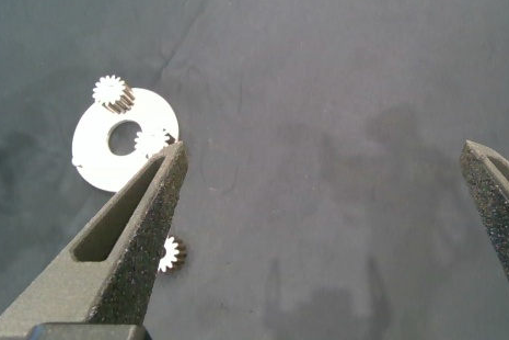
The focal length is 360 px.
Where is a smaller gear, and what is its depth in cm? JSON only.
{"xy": [114, 97], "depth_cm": 43.9}
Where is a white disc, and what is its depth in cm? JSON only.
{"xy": [106, 169], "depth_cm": 44.5}
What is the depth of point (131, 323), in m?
0.083
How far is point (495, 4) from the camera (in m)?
0.468
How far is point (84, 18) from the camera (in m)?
0.524
